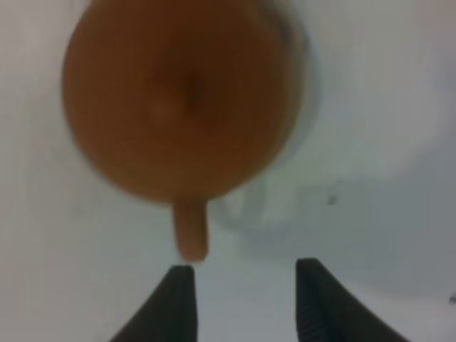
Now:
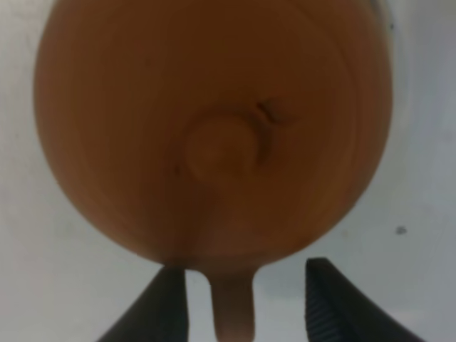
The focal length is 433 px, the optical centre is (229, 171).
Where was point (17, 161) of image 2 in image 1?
[38, 143]
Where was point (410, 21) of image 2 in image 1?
[312, 27]
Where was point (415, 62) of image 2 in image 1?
[320, 56]
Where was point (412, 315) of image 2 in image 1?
[351, 262]
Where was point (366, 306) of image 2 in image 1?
on the gripper
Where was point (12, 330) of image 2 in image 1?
[32, 283]
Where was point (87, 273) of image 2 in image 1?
[90, 232]
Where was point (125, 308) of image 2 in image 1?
[120, 262]
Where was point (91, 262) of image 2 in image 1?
[93, 223]
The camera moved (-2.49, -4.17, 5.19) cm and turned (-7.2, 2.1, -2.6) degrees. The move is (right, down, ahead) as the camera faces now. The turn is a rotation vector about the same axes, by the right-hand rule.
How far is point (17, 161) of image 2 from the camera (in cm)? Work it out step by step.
Match in image 1: (38, 143)
Lens distortion: small
With the camera's turn undone = (38, 143) rotated by (7.2, -2.1, 2.6) degrees = (18, 77)
Shift in y = 77 - 161 = -84 px
Pixels from centre = 77 - 171 = -94 px
Depth = (focal length * move down - pixels from centre * move ahead) / shift = (433 * (-4.17) - (-94) * 5.19) / (-84) = (-1805.61 - (-487.86)) / (-84) = -1317.75 / (-84) = 15.7 cm
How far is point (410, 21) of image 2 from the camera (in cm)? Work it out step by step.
Match in image 1: (312, 27)
Lens distortion: small
With the camera's turn undone = (312, 27) rotated by (7.2, -2.1, 2.6) degrees = (307, -31)
Shift in x = 307 - 410 = -103 px
Pixels from centre = 307 - 229 = 78 px
Depth = (focal length * move right - pixels from centre * move ahead) / shift = (433 * (-2.49) - 78 * 5.19) / (-103) = (-1078.17 - 404.82) / (-103) = -1482.99 / (-103) = 14.4 cm
